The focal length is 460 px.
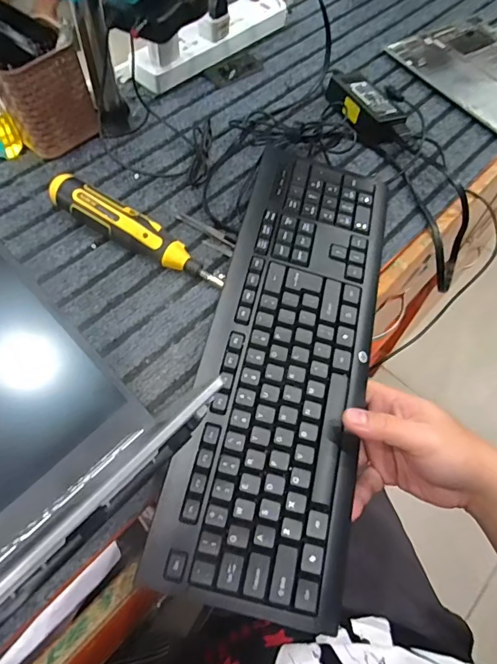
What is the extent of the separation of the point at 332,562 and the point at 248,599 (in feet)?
0.225

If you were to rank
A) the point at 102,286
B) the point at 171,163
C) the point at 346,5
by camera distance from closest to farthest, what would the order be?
the point at 102,286 < the point at 171,163 < the point at 346,5

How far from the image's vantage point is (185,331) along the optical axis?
44.0 centimetres

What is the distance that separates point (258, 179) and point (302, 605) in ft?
1.283

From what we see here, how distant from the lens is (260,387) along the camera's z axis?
39.1cm

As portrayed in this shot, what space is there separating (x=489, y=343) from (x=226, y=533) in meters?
1.468

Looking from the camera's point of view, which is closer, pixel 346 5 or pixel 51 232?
pixel 51 232

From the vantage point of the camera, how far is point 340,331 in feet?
1.400

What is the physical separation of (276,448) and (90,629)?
0.182m

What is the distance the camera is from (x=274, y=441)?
37.3 cm

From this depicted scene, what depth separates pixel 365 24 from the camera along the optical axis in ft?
2.331

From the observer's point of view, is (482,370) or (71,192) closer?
(71,192)

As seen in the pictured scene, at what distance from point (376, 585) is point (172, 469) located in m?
0.279

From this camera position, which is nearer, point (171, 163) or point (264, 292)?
point (264, 292)

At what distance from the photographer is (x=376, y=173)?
55.3 centimetres

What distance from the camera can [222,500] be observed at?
348 mm

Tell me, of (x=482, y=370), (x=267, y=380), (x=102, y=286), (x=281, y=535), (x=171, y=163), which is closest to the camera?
(x=281, y=535)

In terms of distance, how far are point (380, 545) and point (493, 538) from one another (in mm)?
160

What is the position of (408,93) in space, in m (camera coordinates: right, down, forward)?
(0.222, -0.330, 0.640)

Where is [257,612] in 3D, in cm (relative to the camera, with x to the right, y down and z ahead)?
(0.6, 19.5, 32.1)

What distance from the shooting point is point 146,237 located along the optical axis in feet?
1.490

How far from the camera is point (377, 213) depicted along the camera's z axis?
506 millimetres

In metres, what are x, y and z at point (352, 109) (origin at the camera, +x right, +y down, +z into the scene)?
(0.128, -0.275, 0.573)
